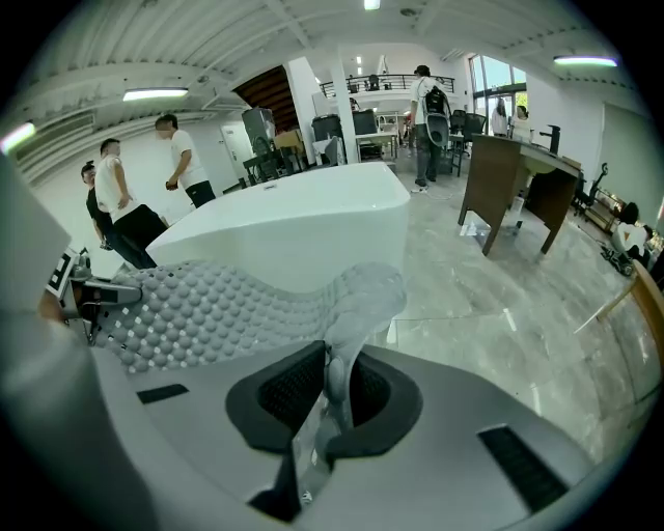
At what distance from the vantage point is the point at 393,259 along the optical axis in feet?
1.299

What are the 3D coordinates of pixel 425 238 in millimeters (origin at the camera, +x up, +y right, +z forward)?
(182, 737, 1093)

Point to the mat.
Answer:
(208, 305)

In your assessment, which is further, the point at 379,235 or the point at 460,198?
the point at 460,198

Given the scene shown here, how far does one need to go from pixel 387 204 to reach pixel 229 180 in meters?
5.050

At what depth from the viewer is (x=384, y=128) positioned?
2.591 metres

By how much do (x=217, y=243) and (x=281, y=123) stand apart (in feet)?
14.964

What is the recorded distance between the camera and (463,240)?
3.239 feet

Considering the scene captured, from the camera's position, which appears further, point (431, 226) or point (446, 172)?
point (446, 172)

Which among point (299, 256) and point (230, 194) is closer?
point (299, 256)

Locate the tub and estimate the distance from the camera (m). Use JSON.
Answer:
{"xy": [280, 223], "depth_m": 0.358}

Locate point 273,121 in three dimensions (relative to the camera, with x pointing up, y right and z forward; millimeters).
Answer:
(3247, -1327, 2785)

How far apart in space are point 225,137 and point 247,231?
5.181 meters

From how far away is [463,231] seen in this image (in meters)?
1.059

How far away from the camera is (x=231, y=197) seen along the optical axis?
1.002m

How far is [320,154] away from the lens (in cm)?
229.0

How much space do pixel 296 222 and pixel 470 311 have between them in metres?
0.864

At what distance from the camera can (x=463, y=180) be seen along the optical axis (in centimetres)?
207.4

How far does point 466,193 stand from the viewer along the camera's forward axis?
37.41 inches
